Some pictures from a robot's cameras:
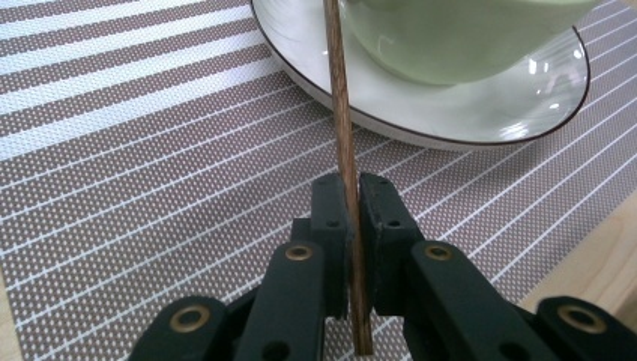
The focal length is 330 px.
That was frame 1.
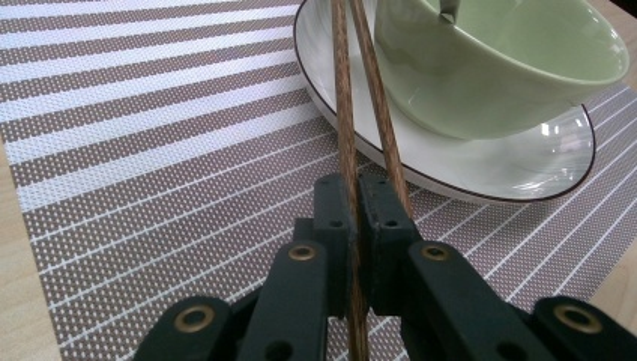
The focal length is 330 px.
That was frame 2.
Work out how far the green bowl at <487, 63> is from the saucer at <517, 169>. Straight line: 8.8 cm.
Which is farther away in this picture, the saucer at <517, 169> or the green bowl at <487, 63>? Looks like the saucer.
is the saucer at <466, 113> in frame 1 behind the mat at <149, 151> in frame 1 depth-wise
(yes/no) yes
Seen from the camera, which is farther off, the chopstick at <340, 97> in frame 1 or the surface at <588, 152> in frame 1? It's the surface at <588, 152> in frame 1.
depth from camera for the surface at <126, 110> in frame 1 I'd say 14.4 cm.
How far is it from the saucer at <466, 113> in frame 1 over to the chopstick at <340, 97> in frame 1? approx 9.9 cm
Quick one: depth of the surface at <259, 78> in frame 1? 16.7 cm or so.
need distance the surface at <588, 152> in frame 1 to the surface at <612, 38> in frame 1 Best guess: 13.9 cm.
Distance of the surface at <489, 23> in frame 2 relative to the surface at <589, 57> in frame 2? I'd say 6.3 cm.
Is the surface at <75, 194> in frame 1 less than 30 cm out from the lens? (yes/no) yes
